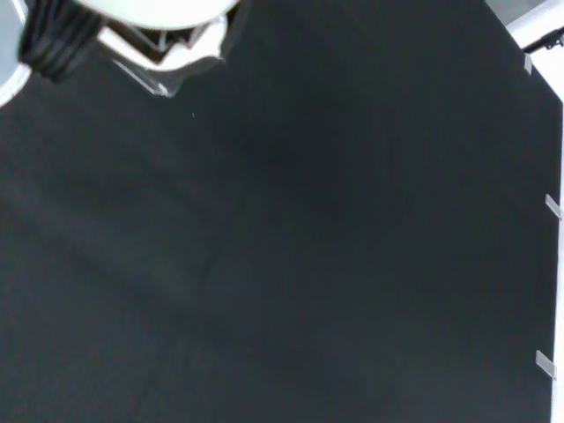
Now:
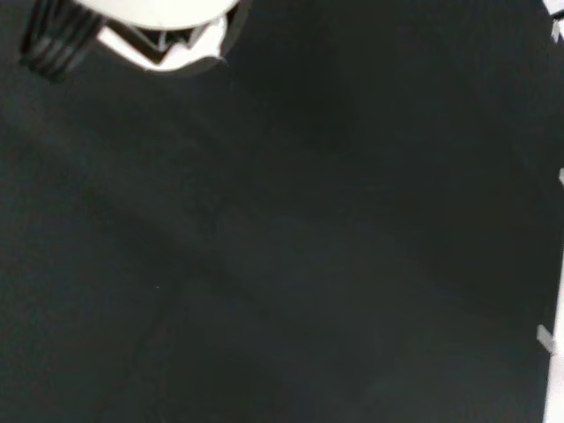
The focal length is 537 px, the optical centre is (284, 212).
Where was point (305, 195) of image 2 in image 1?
[291, 244]
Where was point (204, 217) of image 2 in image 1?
[194, 274]
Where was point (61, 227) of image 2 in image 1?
[60, 296]
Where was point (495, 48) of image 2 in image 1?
[468, 88]
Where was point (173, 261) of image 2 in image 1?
[167, 318]
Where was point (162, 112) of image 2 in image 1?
[150, 181]
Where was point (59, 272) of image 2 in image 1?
[61, 338]
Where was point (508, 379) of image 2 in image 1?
[511, 407]
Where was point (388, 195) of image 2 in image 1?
[372, 236]
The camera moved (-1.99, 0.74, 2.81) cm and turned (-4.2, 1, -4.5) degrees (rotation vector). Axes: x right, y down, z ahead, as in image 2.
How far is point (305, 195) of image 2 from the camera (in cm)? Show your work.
Same point in image 1: (291, 244)
Lens distortion: small
Corrected for the turn = (291, 244) rotated by (4.2, -1, 4.5) degrees = (281, 205)
Shift in x = 281 - 305 = -24 px
Pixels from centre = 281 - 284 = -3 px
Depth = (focal length · move right - pixels from centre · move ahead) / shift = (537 · (-1.99) - (-3) · 2.81) / (-24) = (-1068.63 - (-8.43)) / (-24) = -1060.2 / (-24) = 44.2 cm
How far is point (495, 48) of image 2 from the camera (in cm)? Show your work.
Same point in image 1: (468, 88)
Lens distortion: small
Corrected for the turn = (468, 88) rotated by (4.2, -1, 4.5) degrees = (472, 61)
Shift in x = 472 - 495 = -23 px
Pixels from centre = 472 - 284 = 188 px
Depth = (focal length · move right - pixels from centre · move ahead) / shift = (537 · (-1.99) - 188 · 2.81) / (-23) = (-1068.63 - 528.28) / (-23) = -1596.91 / (-23) = 69.4 cm
